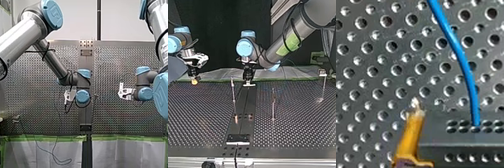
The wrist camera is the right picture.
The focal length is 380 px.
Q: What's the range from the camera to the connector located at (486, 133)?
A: roughly 12.1 centimeters
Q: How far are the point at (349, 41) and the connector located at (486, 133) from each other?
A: roughly 20.9 centimeters
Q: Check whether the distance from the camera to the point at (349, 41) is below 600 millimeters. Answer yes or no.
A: yes
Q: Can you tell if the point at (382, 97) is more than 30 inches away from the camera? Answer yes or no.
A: no
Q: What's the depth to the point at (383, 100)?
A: roughly 32.3 centimeters
